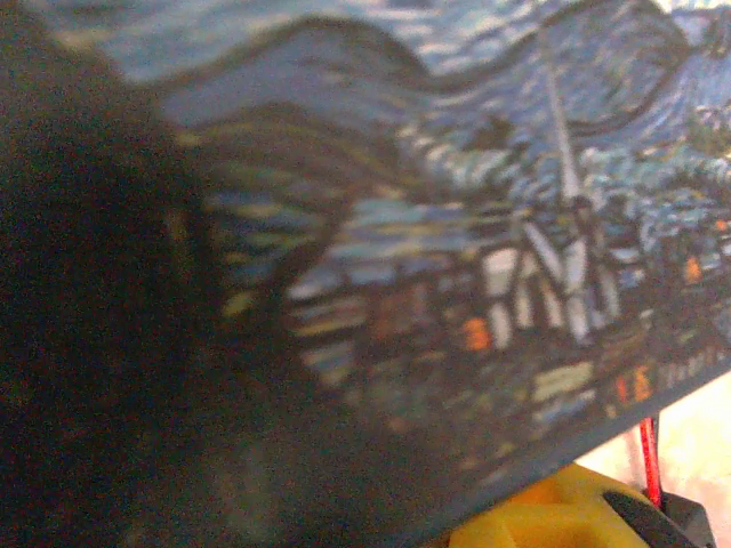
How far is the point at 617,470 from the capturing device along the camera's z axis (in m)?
0.163

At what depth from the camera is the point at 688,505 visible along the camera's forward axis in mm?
157

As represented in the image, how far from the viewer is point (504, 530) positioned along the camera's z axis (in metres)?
0.058

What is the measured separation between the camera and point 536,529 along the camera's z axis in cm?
5.6

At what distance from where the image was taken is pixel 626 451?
0.166 m

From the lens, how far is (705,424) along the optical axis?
0.641 ft
